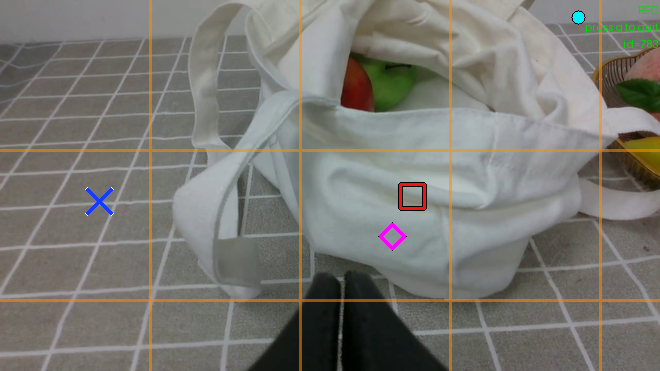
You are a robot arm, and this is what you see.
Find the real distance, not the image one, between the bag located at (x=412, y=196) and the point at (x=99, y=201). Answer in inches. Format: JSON {"result_in": 9.5}
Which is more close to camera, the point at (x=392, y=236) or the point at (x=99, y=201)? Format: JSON {"result": "point at (x=392, y=236)"}
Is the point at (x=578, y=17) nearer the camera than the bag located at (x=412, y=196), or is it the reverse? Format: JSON {"result": "bag located at (x=412, y=196)"}
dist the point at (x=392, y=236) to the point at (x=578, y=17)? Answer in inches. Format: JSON {"result_in": 19.0}
